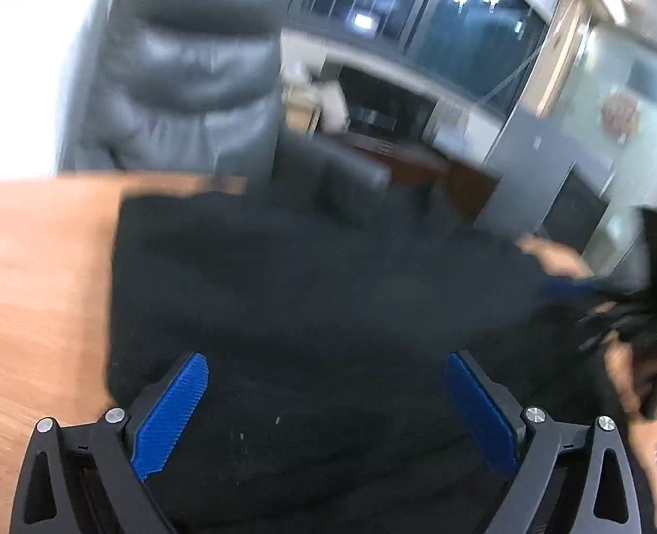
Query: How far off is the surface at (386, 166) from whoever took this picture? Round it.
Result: 47 in.
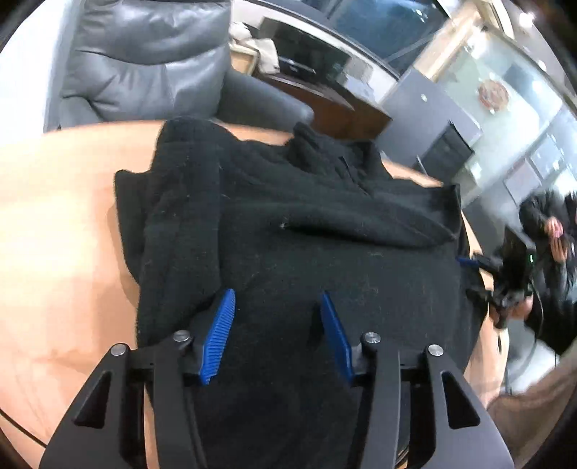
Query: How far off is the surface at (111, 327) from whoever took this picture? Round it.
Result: 4 in.
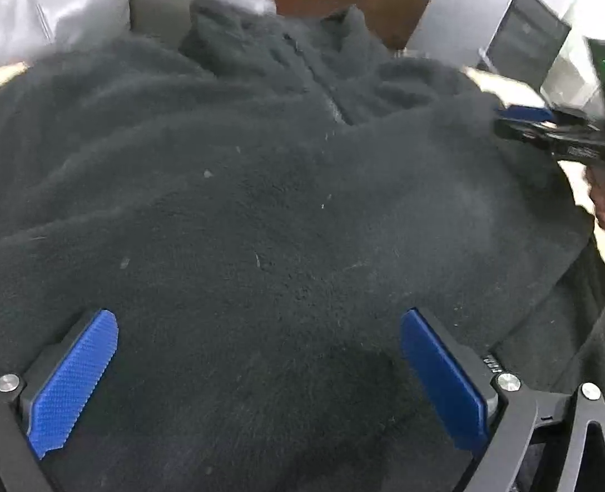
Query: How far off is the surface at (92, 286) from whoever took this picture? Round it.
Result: 5 in.
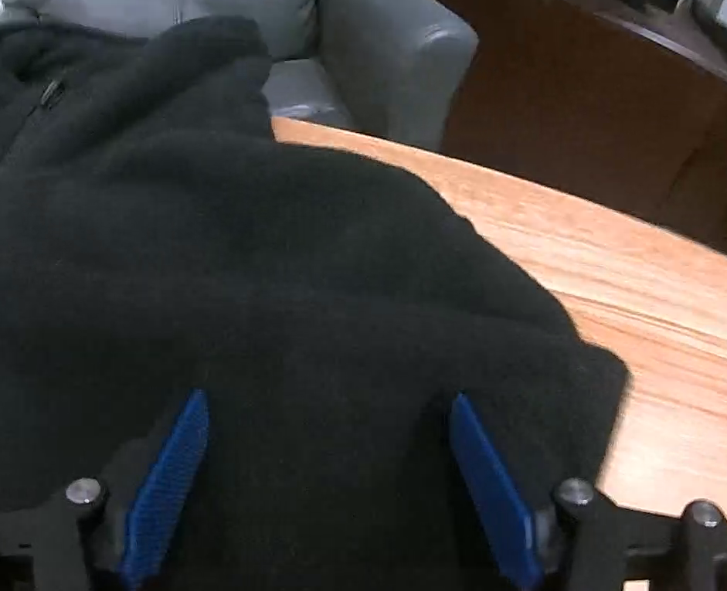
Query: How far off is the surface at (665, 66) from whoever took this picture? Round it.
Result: 30 in.
